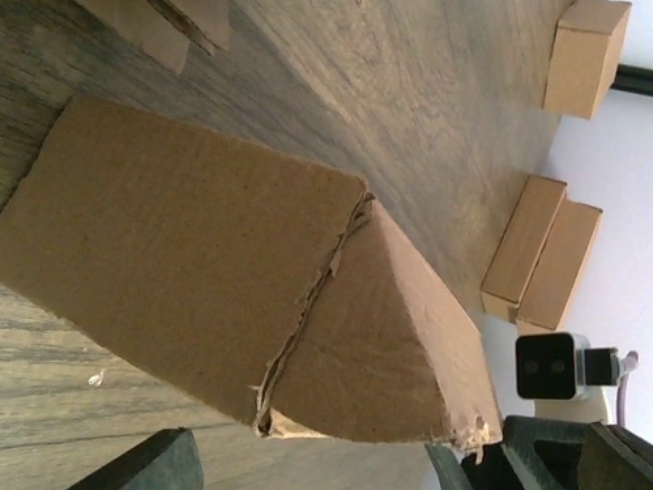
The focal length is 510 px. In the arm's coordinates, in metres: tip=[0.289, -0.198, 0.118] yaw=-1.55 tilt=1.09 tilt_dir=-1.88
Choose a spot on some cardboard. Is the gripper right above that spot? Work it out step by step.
Cardboard: at (244, 271)
Where the gripper would land: (22, 270)
Gap right in the picture ≈ 0.011 m
Gap up in the picture ≈ 0.022 m
Picture right, in the arm's axes = (cos(yaw), sin(yaw)) = (cos(-1.55), sin(-1.55)) = (0.021, -1.000)
Picture up, in the arm's axes = (-sin(yaw), cos(yaw)) = (1.000, 0.021)
Move = gap right × picture right + gap up × picture up = 0.011 × (0.021, -1.000) + 0.022 × (1.000, 0.021) = (0.022, -0.011) m
New position = tip + move = (0.289, -0.198) + (0.022, -0.011) = (0.311, -0.209) m
Length of the move = √(0.022² + (-0.011)²) = 0.025 m
Lined up (within 0.02 m)? 0.025 ≥ 0.02, so no
